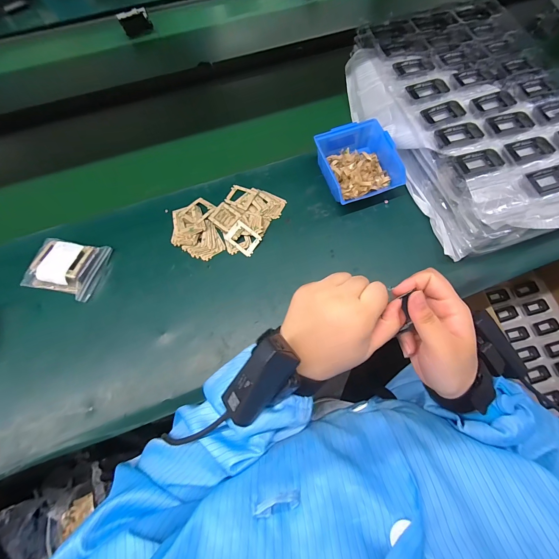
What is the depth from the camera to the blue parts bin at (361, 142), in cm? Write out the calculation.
Opposite edges: (321, 172), (396, 146)
Actual size parallel to the image plane ~ 14.1 cm
Size in pixels = sqrt((396 - 321)**2 + (172 - 146)**2) = 79 px
Focal length ~ 280 px
Distance from the camera = focal length * actual size / size in pixels = 280 * 14.1 / 79 = 50.0 cm
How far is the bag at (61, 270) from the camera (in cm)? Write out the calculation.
Opposite edges: (33, 258), (103, 277)
Actual size parallel to the image plane ~ 11.4 cm
Size in pixels = sqrt((103 - 33)**2 + (277 - 258)**2) = 73 px
Distance from the camera = focal length * actual size / size in pixels = 280 * 11.4 / 73 = 43.7 cm
